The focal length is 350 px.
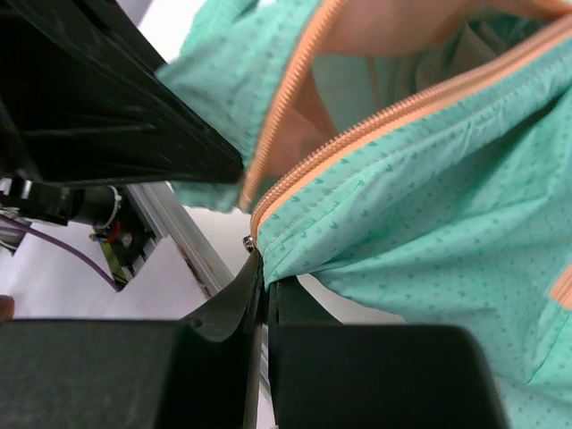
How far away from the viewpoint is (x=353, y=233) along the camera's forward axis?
111mm

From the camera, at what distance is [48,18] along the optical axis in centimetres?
10.6

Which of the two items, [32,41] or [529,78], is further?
[529,78]

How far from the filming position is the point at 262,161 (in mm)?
134

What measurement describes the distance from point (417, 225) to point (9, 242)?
88.2cm

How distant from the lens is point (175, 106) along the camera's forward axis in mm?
130

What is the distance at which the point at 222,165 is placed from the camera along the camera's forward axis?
0.14 meters

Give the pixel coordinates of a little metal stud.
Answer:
(248, 239)

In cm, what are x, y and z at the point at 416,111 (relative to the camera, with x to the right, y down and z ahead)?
(4.2, -3.5, 11.3)

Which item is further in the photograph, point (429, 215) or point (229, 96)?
point (429, 215)

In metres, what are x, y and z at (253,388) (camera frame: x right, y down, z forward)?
(-0.006, 0.032, 0.066)

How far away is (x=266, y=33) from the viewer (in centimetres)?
11.7

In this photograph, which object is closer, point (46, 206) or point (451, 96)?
point (451, 96)

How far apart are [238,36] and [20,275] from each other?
0.81m

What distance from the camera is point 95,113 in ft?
0.43

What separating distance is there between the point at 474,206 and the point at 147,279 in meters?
0.40

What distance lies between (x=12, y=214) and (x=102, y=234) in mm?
127

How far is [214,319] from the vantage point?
77 millimetres
